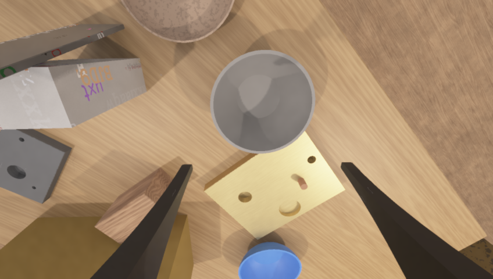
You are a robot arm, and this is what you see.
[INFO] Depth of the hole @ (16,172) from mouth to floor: 9 mm
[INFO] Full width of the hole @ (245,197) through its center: 20 mm
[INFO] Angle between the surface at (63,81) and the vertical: 0 degrees
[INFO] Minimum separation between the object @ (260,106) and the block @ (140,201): 113 mm
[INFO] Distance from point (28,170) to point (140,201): 164 mm
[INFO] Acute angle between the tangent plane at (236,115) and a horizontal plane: 54 degrees
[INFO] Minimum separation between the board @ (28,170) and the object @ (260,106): 202 mm
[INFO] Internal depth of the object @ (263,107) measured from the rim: 45 mm
